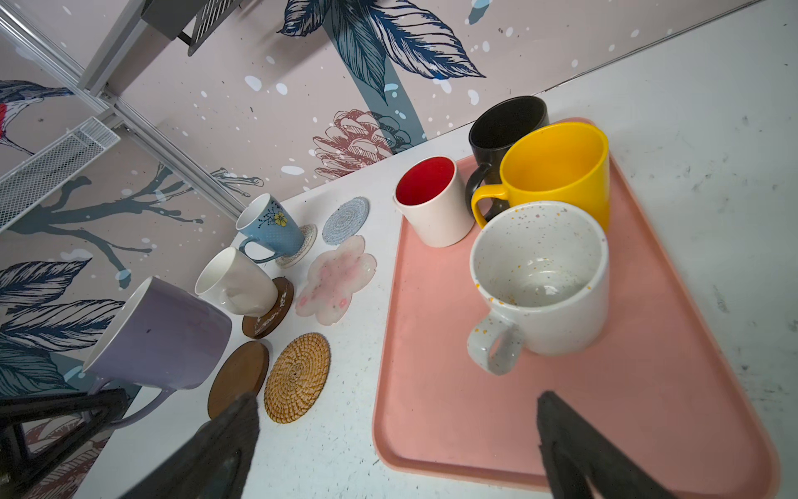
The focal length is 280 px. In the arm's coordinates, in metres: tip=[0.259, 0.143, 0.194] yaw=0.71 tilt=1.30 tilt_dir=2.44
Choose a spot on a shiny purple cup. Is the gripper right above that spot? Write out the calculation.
Shiny purple cup: pixel (159, 333)
Spot straight below the gripper: (518, 480)
Offset right in the picture ≈ -0.246 m
Offset up in the picture ≈ 0.096 m
Picture right, in the arm's axes = (cos(yaw), sin(yaw)) = (cos(0.71), sin(0.71)) = (0.758, 0.652)
Picture up, in the arm's axes = (-sin(yaw), cos(yaw)) = (-0.652, 0.758)
Move = offset right × picture right + offset up × picture up = -0.246 × (0.758, 0.652) + 0.096 × (-0.652, 0.758) = (-0.249, -0.088) m
New position = tip + move = (0.259, 0.143) + (-0.249, -0.088) = (0.010, 0.055) m
Distance to move = √((-0.249)² + (-0.088)²) = 0.264 m
Lined up (within 0.02 m)? 0.264 ≥ 0.02, so no
